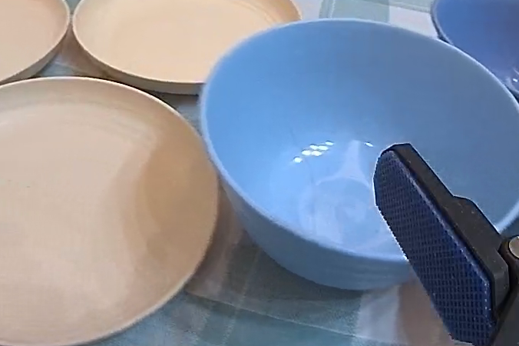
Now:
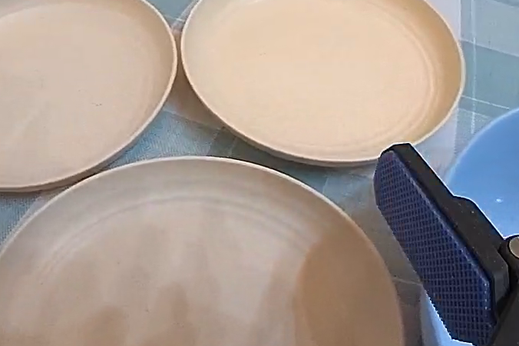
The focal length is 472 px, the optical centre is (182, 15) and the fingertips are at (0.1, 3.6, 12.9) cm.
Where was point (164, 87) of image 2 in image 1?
[55, 44]
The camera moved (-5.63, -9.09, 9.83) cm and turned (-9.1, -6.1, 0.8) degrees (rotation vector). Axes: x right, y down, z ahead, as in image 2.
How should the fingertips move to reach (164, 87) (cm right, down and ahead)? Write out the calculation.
In image 1: (55, 44)
Lens distortion: small
Without the rotation = (55, 44) rotated by (9.1, 6.1, -0.8) degrees = (107, -30)
Shift in y = -30 − 87 = -117 px
Pixels from centre = -30 − 15 = -45 px
Depth = (focal length × move down − pixels from centre × move ahead) ÷ shift = (472 × (-9.09) − (-45) × 9.83) ÷ (-117) = (-4290.48 − (-442.35)) ÷ (-117) = -3848.13 ÷ (-117) = 32.9 cm
Right of the camera = (x − centre x) × depth ÷ focal length = (164 − 182) × 32.9 ÷ 472 = -1.3 cm
Down from the camera = (y − centre y) × depth ÷ focal length = (87 − 15) × 32.9 ÷ 472 = 5.0 cm
From the fingertips = (right, down, depth) − fingertips = (-1.3, 5.0, 32.9) − (0.1, 3.6, 12.9) = (-1.4, 1.4, 20.0) cm
Between the fingers? no
